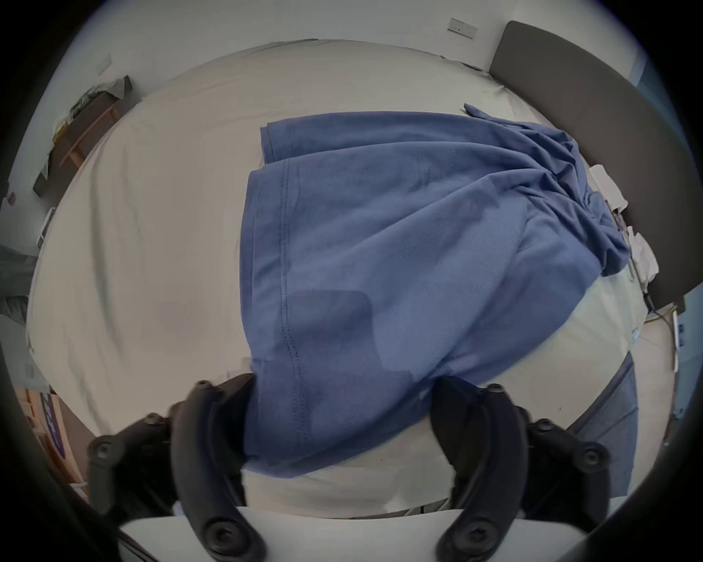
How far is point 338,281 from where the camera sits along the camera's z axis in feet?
0.464

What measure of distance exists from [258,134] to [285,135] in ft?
0.096

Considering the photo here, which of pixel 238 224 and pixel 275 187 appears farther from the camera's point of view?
pixel 275 187

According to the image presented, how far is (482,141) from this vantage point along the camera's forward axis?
0.215 m

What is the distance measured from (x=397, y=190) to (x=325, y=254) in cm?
9.1

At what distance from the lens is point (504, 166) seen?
20.2 centimetres

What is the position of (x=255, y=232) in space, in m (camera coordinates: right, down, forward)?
(-0.078, -0.040, 0.153)

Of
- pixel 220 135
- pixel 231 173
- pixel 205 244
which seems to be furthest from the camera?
pixel 220 135

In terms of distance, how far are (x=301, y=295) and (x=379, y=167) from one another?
135mm

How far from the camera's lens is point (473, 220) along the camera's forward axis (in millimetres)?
165

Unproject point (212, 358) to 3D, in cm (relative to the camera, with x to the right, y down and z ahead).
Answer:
(-8.4, 4.6, 10.3)

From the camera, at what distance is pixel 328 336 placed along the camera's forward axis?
0.134 meters

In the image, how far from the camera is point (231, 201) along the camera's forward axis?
13.4cm

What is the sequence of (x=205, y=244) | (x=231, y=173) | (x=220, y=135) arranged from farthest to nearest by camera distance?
1. (x=220, y=135)
2. (x=231, y=173)
3. (x=205, y=244)

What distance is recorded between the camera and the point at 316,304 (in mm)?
136

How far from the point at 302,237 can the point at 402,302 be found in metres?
0.089

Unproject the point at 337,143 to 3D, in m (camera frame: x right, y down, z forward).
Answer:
(-0.015, -0.146, 0.187)

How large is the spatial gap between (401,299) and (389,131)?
19.3 centimetres

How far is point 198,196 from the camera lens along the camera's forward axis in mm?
134

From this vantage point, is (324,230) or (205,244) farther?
(324,230)

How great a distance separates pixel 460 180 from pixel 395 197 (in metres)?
0.086

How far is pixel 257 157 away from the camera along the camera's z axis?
0.151 meters
